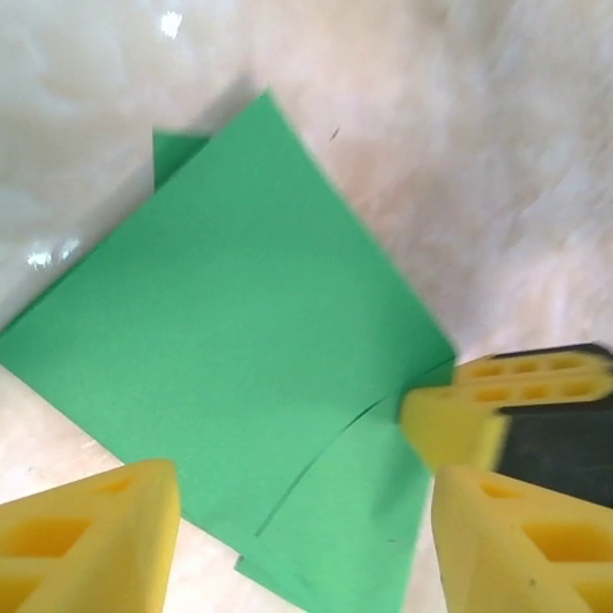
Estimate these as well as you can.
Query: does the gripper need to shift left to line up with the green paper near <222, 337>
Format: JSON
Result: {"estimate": true}
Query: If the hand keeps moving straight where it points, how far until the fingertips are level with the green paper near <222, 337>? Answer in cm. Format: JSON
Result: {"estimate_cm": 5.9}
